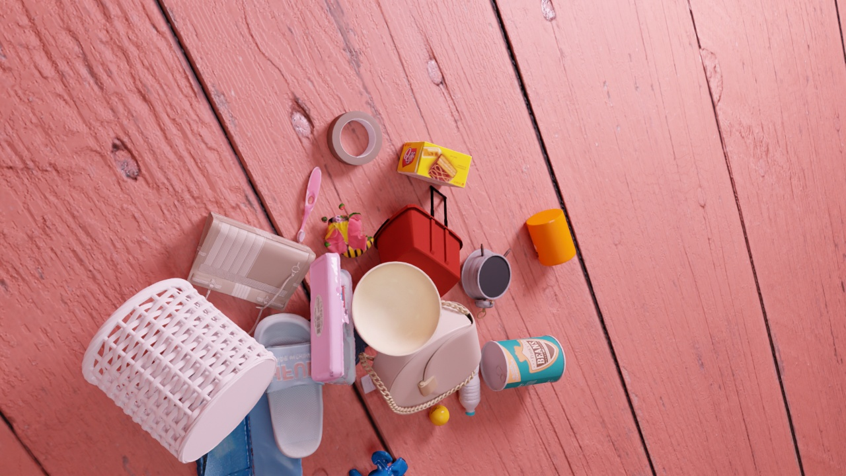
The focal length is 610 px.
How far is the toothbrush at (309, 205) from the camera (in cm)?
104.9
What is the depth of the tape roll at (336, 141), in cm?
106.5
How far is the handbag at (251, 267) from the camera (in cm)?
100.2
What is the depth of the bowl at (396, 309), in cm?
99.7
